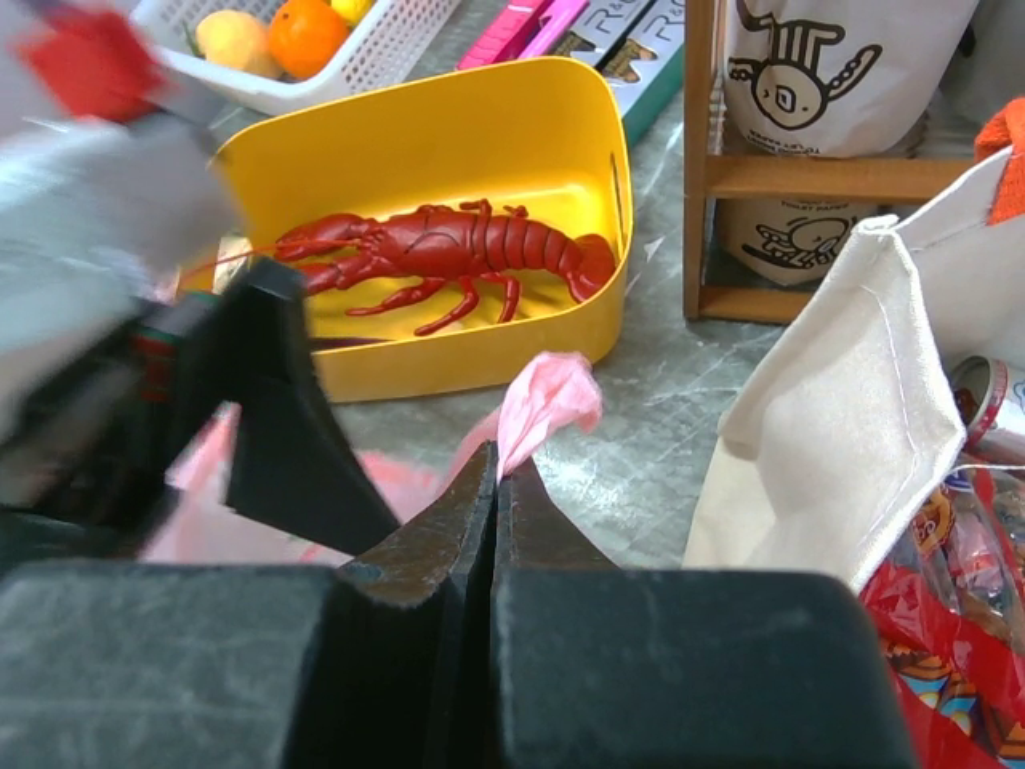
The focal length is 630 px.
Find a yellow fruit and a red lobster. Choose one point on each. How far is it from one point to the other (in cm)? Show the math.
Yellow fruit: pixel (229, 36), depth: about 59.6 cm
Red lobster: pixel (439, 244), depth: about 45.6 cm
Difference in the image plane: about 31.9 cm
Depth difference = 59.6 - 45.6 = 14.0 cm
Total distance = sqrt(difference in the image plane^2 + depth difference^2) = sqrt(31.9^2 + 14.0^2) = 34.8 cm
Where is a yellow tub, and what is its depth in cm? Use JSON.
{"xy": [518, 132], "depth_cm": 49.1}
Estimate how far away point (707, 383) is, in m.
0.445
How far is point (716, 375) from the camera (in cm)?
44.5
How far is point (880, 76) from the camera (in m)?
0.259
